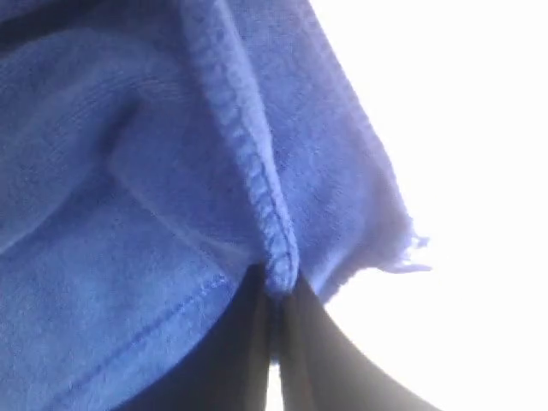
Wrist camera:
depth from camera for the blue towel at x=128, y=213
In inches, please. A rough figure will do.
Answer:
About 6 inches from the camera.
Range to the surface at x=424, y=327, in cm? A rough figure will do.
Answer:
Maybe 19 centimeters.
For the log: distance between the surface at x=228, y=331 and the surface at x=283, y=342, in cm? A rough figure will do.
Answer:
Approximately 2 centimeters.
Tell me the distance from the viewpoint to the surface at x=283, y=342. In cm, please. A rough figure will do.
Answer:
The depth is 9 centimeters.
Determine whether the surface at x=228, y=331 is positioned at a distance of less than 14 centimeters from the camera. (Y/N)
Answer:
Y
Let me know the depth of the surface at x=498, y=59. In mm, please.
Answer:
Its depth is about 184 millimeters.
